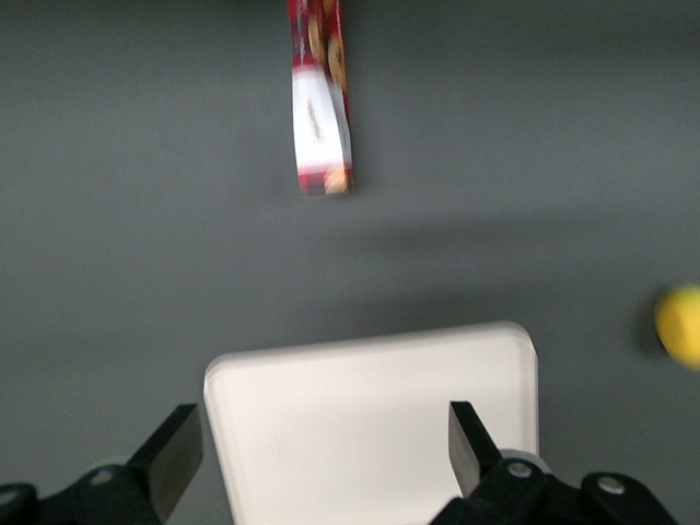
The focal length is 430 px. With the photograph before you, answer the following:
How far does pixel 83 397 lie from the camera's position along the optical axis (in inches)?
17.54

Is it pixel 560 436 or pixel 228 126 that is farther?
pixel 560 436

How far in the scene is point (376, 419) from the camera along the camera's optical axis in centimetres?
45.6

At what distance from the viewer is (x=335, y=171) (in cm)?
36.8

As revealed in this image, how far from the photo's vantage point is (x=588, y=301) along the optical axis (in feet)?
1.400

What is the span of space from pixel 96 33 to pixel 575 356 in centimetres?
54.9

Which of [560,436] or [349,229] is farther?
[560,436]

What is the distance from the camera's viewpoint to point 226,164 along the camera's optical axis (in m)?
0.392

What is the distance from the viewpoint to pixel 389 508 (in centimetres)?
48.7

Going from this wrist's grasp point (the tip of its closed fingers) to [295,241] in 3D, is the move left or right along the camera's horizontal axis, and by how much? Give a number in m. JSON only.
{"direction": "left", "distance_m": 0.043}

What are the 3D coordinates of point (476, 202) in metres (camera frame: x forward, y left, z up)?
(0.405, -0.118, 0.062)

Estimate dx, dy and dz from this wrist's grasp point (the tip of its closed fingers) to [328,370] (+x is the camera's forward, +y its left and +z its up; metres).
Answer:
(0.275, 0.013, -0.053)

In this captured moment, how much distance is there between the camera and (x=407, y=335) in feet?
1.419

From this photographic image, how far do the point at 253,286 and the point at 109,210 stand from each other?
152 mm

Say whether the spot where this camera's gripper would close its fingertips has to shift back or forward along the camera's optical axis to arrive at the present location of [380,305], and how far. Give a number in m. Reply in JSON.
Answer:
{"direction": "forward", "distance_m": 0.262}

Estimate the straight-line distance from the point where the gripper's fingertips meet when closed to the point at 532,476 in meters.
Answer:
0.084

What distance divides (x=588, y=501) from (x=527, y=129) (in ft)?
1.194

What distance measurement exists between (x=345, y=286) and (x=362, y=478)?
0.227 m

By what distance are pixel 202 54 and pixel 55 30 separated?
0.418 feet

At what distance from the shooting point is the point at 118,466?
111 millimetres

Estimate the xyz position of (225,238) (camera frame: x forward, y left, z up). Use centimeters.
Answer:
(40.8, 12.2, 2.8)

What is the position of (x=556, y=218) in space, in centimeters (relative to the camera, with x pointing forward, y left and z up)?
(41.0, -19.7, 4.9)

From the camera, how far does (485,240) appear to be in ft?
1.357

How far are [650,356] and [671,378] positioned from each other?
3.7 cm
